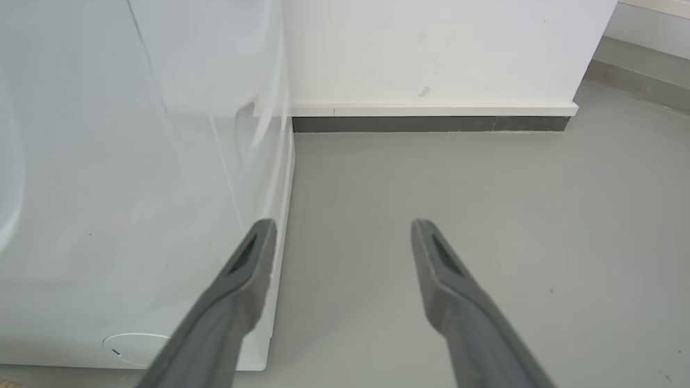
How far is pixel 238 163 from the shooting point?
30.7cm

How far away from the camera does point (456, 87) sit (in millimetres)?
809

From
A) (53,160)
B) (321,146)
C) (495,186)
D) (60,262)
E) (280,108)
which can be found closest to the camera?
(53,160)

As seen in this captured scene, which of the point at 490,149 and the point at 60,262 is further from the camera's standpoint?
the point at 490,149

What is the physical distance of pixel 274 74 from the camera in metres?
0.538

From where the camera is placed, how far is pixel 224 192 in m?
0.267

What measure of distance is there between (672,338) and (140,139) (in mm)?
703

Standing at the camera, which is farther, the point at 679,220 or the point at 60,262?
the point at 679,220

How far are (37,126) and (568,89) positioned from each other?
0.961 m

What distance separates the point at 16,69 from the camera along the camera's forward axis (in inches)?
6.06

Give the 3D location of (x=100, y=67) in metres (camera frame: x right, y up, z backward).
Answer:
(-0.113, 0.059, -0.156)

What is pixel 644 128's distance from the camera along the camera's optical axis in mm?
914

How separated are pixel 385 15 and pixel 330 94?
207 millimetres

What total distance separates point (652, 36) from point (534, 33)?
80.2 cm

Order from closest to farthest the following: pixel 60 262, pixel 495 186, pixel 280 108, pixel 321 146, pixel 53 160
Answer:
1. pixel 53 160
2. pixel 60 262
3. pixel 280 108
4. pixel 495 186
5. pixel 321 146

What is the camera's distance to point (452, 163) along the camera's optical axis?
795 mm

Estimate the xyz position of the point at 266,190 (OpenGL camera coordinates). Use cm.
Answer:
(-10.3, 0.5, -44.9)

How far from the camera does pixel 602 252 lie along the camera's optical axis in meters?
0.605

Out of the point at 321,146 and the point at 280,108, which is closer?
the point at 280,108

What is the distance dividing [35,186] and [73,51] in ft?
0.345

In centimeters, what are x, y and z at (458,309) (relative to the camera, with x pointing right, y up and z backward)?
(2.7, -2.7, -8.0)

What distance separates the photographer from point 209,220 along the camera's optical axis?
23.5cm

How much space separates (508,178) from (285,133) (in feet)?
1.584
